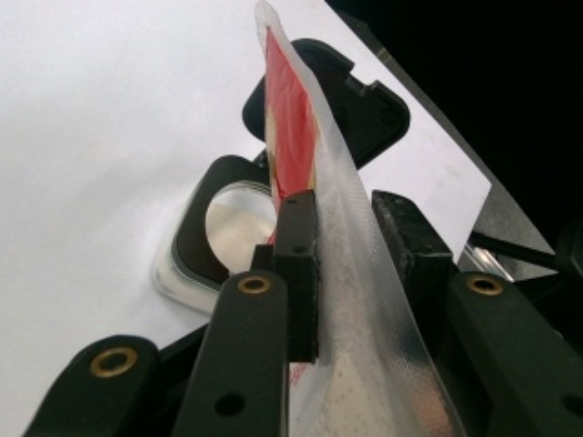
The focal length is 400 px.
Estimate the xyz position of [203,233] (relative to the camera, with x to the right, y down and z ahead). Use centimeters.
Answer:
(-4.5, 0.8, 20.4)

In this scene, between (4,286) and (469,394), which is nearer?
(469,394)

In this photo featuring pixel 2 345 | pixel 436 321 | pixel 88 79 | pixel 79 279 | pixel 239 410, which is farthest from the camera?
pixel 88 79

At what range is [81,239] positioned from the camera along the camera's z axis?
252 mm

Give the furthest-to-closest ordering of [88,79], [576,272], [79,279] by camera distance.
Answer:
[576,272] → [88,79] → [79,279]

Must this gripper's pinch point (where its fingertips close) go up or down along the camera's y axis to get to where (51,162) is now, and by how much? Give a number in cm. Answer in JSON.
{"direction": "up", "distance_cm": 3.8}

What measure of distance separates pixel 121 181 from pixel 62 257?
0.204ft

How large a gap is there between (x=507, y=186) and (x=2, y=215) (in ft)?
4.443

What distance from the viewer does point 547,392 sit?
0.052 m

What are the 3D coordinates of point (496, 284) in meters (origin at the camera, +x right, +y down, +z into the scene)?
(0.040, 0.013, 0.075)

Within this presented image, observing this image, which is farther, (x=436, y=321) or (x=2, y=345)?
(x=2, y=345)

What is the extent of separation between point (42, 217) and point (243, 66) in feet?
0.667

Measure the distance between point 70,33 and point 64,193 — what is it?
123mm

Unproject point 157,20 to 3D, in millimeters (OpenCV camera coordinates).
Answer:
(-109, -162, 326)

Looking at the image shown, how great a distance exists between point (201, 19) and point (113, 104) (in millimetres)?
120

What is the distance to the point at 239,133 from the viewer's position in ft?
1.083

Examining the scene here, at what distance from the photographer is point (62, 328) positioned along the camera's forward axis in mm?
233

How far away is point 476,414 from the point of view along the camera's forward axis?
0.065m

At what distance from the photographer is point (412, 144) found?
16.65 inches

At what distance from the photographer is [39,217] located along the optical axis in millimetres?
245

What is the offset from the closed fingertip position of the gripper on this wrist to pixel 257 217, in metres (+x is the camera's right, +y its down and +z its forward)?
(-0.040, -0.003, 0.202)

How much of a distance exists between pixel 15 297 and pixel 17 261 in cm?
2.1

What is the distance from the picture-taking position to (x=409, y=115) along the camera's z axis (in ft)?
0.611

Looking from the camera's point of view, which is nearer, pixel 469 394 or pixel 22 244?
pixel 469 394

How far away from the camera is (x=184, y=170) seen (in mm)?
298

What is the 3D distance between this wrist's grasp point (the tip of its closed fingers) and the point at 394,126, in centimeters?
10.0

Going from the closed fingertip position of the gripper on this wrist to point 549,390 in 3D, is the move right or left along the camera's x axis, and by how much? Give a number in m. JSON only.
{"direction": "right", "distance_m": 0.021}
